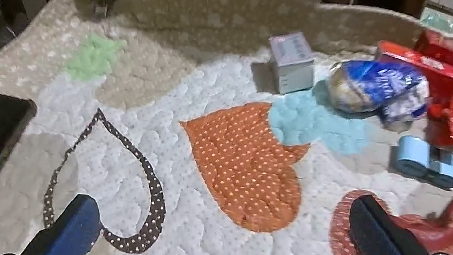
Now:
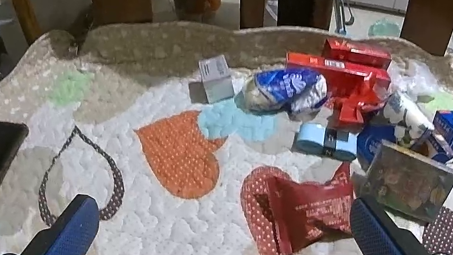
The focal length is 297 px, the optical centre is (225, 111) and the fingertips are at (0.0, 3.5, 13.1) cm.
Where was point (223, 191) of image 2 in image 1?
[307, 224]
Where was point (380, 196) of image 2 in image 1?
out of view
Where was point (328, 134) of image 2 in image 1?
[432, 153]
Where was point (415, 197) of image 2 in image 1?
out of view
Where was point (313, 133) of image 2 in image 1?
[416, 151]
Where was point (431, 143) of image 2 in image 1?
out of view
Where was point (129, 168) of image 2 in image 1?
[172, 178]
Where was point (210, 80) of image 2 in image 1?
[287, 65]
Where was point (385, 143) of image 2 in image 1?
out of view
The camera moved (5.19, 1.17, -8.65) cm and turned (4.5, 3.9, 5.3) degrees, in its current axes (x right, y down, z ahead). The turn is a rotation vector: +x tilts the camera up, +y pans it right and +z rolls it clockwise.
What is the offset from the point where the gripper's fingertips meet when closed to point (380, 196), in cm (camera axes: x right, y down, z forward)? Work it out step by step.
Match in image 1: out of view, so can't triangulate
Estimated depth: about 24.3 cm
Right of the camera: about 14.6 cm
Down from the camera: about 8.1 cm
From the fingertips = (right, down, depth) - fingertips = (14.6, 8.1, 24.3) - (0.0, 3.5, 13.1) = (14.6, 4.6, 11.2) cm
Is that point where the fingertips would close? no
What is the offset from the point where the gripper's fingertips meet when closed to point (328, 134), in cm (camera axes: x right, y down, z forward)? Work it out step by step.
Match in image 1: (432, 153)
Lens distortion: too large to triangulate
Estimated depth: about 29.2 cm
Right of the camera: about 10.6 cm
Down from the camera: about 2.4 cm
From the fingertips = (right, down, depth) - fingertips = (10.6, 2.4, 29.2) - (0.0, 3.5, 13.1) = (10.6, -1.1, 16.1) cm
Is that point where the fingertips would close? no
